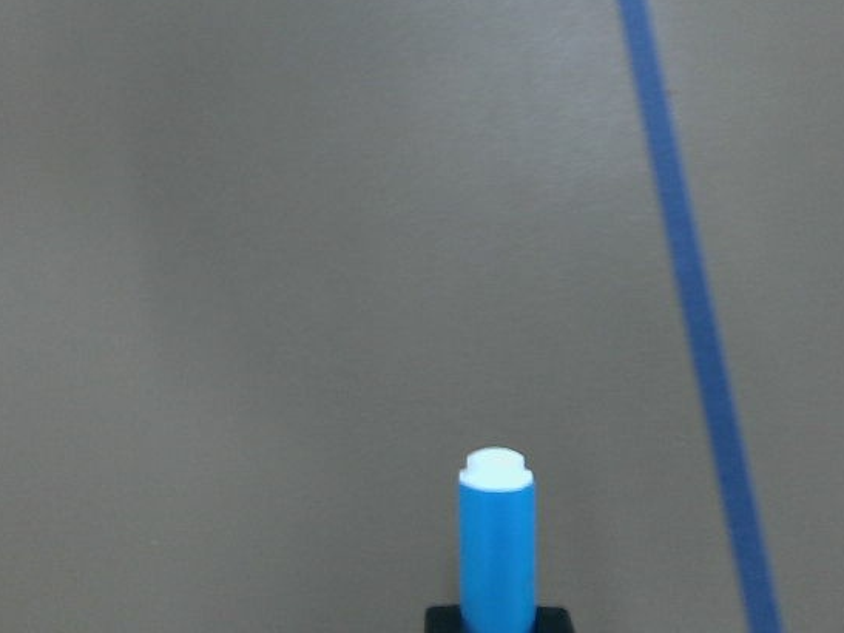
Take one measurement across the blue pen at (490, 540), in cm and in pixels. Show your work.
Actual size ≈ 1.5 cm
Edges: (462, 540), (534, 540)
Size in the image = 534 - 462 = 72 px
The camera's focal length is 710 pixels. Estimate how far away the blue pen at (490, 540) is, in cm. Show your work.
Depth = focal length * actual size / size in the image = 710 * 1.5 / 72 = 14.8 cm
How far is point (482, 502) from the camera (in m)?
0.143
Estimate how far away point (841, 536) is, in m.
0.236
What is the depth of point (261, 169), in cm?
29.0
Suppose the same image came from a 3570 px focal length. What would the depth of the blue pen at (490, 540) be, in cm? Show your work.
Depth = focal length * actual size / size in the image = 3570 * 1.5 / 72 = 74.4 cm
